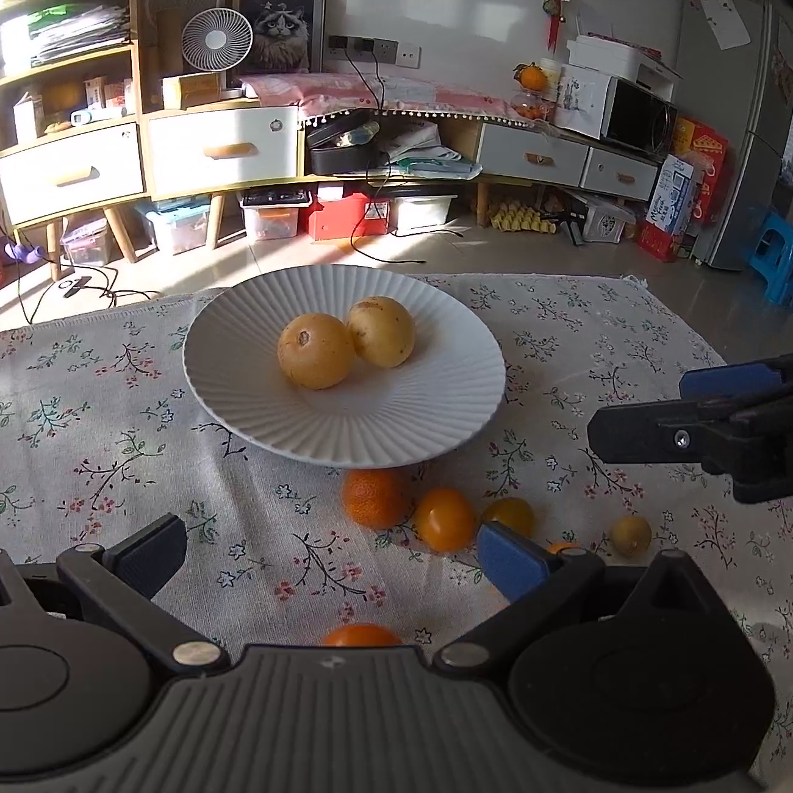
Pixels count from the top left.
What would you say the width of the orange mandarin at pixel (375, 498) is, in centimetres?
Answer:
3.4 cm.
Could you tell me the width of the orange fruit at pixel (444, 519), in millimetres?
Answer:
31 mm.
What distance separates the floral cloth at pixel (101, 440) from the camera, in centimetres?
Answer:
25.6 cm.
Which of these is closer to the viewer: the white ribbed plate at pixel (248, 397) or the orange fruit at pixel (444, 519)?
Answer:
The orange fruit.
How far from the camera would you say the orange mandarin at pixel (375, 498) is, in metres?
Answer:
0.216 m.
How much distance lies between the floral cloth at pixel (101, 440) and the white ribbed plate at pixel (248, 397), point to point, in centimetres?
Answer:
9.8 cm.
